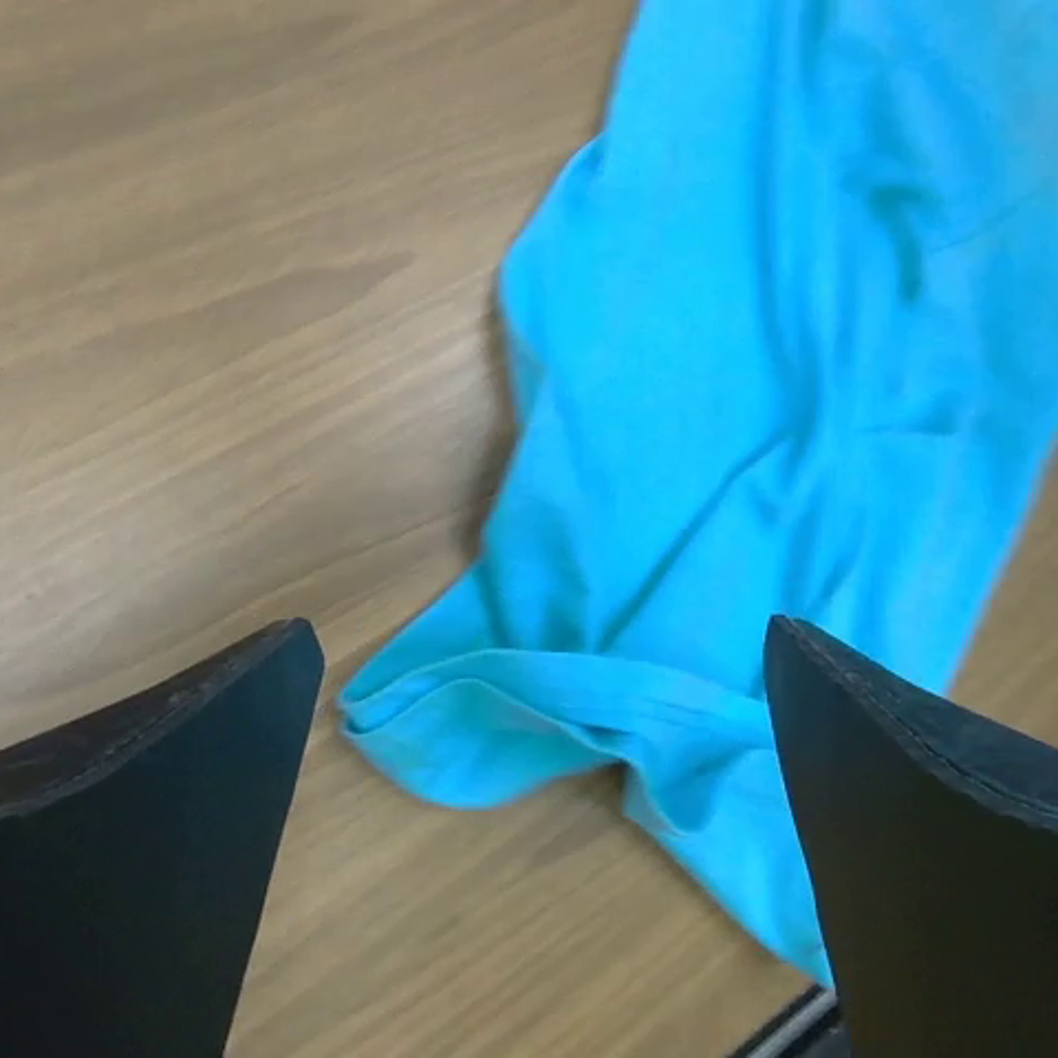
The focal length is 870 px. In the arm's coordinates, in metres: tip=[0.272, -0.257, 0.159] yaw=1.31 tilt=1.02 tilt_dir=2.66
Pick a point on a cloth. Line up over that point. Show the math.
Cloth: pixel (801, 303)
Spot straight below the gripper: (411, 629)
Gap right in the picture ≈ 0.150 m
Gap up in the picture ≈ 0.125 m
Picture right, in the arm's axes = (cos(yaw), sin(yaw)) = (cos(1.31), sin(1.31)) = (0.258, 0.966)
Picture up, in the arm's axes = (-sin(yaw), cos(yaw)) = (-0.966, 0.258)
Move = gap right × picture right + gap up × picture up = 0.150 × (0.258, 0.966) + 0.125 × (-0.966, 0.258) = (-0.082, 0.177) m
Target = tip + move = (0.272, -0.257) + (-0.082, 0.177) = (0.190, -0.080) m
Distance to move = √((-0.082)² + 0.177²) = 0.195 m
Already lined up (within 0.02 m)? 0.195 ≥ 0.02, so no
